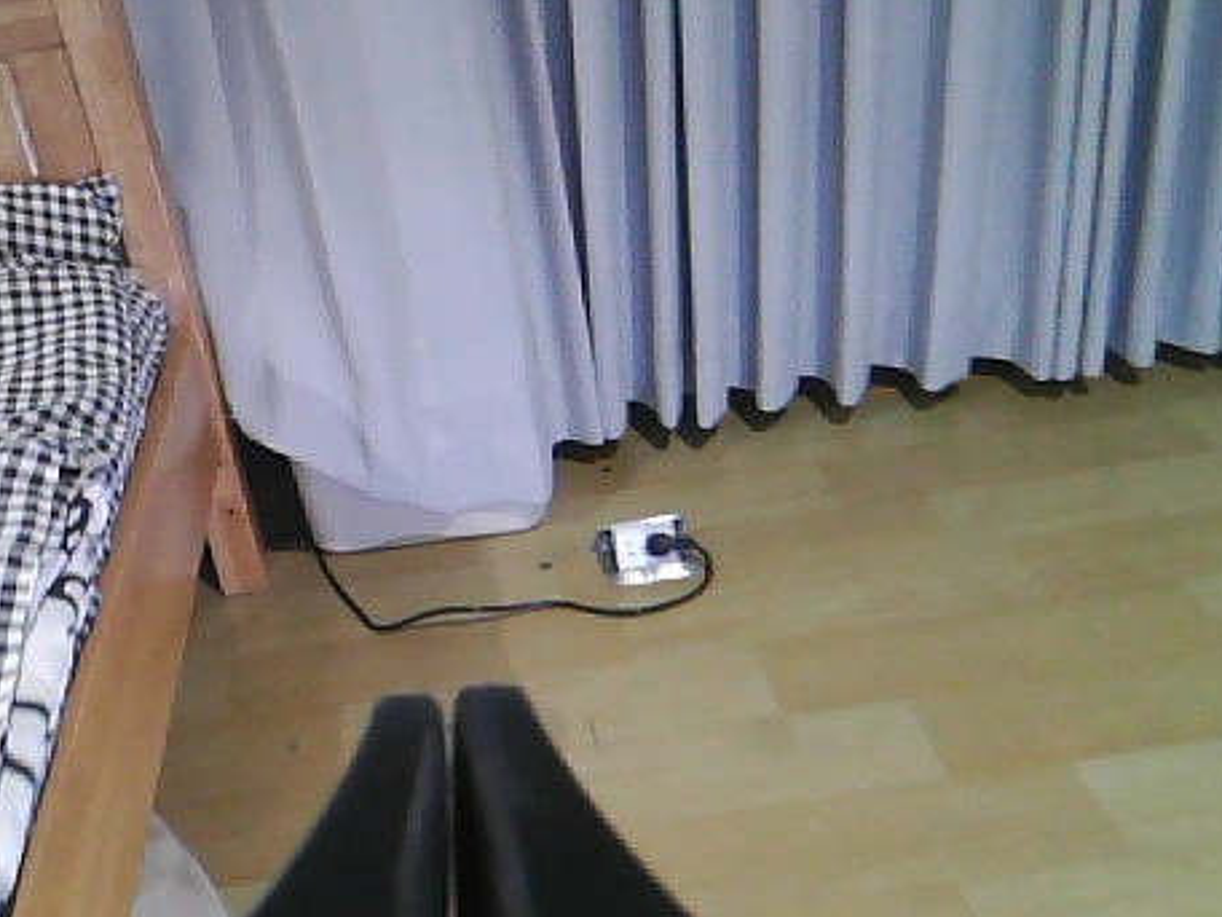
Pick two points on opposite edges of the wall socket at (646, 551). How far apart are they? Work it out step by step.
Real size ~ 9.3 cm
Opposite edges: (641, 517), (651, 584)
Size in the image = sqrt((651 - 641)**2 + (584 - 517)**2) = 68 px
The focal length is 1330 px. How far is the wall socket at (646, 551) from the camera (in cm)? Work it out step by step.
Depth = focal length * real size / size in the image = 1330 * 9.3 / 68 = 181.9 cm
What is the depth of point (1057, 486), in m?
1.753
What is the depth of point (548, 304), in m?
1.820
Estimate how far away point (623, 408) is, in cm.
192.3
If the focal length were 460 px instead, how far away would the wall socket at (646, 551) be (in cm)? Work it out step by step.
Depth = focal length * real size / size in the image = 460 * 9.3 / 68 = 62.9 cm
